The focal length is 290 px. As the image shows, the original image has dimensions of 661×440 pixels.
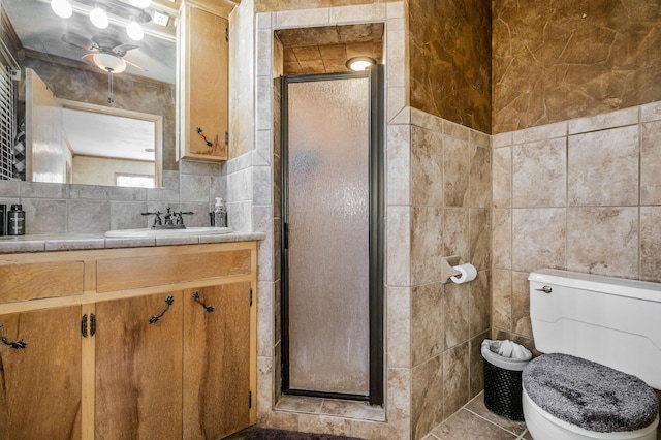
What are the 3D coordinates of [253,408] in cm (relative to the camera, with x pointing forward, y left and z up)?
(146, 38, -94)

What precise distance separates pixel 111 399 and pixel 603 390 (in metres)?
1.83

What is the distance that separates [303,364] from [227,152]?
1.35 metres

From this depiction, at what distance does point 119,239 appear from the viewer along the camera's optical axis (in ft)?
3.65

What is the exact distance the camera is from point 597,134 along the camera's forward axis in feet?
4.86

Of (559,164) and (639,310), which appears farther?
(559,164)

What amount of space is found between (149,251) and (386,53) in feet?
4.60

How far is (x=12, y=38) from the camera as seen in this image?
1.47 m

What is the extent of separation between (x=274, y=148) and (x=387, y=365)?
4.06 feet

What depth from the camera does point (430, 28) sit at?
4.92 ft

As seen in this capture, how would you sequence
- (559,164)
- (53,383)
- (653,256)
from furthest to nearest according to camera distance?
(559,164)
(653,256)
(53,383)

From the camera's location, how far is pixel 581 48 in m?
1.54

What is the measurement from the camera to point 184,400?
4.16 ft

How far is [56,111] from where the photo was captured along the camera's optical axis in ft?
5.14

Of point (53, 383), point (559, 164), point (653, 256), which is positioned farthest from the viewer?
point (559, 164)

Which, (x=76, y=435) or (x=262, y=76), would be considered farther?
(x=262, y=76)

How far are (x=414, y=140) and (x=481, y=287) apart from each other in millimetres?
1021

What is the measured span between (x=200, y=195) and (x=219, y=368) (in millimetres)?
1063

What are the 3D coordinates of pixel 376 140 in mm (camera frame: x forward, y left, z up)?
(1536, -241, 415)

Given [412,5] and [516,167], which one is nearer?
[412,5]

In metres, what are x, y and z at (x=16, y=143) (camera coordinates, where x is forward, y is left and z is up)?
(1.46, 1.57, 0.38)

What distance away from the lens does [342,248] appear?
1588 mm

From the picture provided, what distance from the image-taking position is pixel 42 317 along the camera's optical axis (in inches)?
40.0
